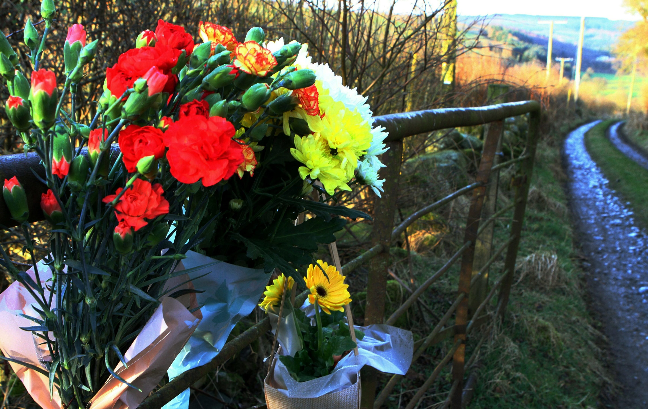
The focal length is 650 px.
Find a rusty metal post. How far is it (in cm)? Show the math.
Location: (518, 210)
Opposite edges: (501, 316), (536, 111)
Span in the image = sqrt((536 - 501)**2 + (316 - 111)**2) = 208 px
Physical span ~ 105.0 cm
Depth = focal length * physical span / span in the image = 650 * 105.0 / 208 = 328.1 cm
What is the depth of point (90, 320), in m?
1.067
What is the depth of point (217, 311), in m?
1.227
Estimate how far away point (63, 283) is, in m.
1.087
